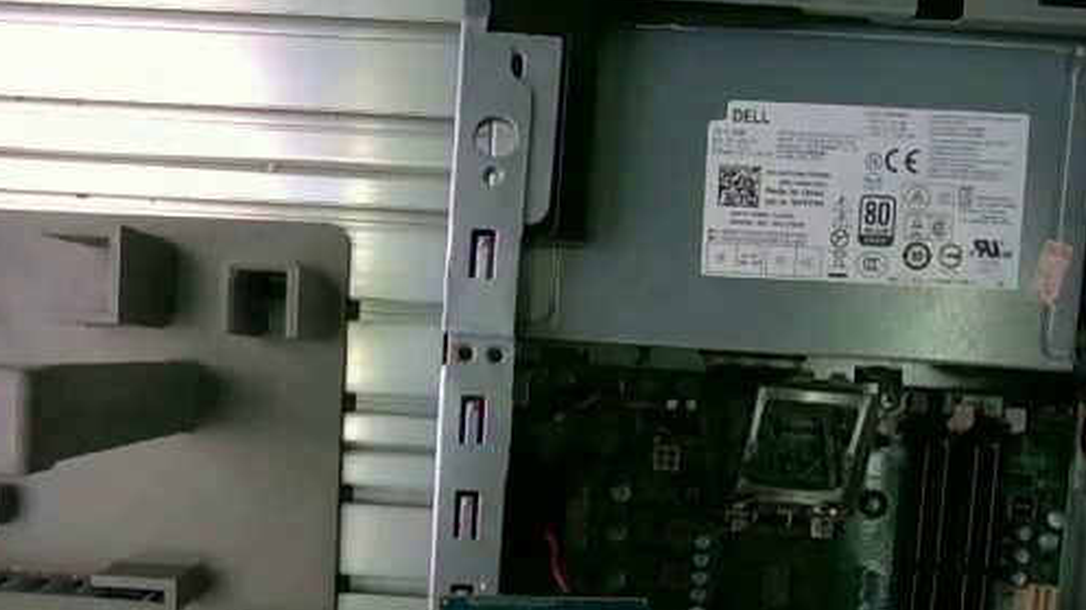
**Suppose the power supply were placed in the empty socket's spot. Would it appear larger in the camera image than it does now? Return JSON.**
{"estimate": "no"}

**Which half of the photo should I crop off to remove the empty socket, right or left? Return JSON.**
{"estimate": "right"}

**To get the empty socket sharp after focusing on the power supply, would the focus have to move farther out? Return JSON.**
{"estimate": "yes"}

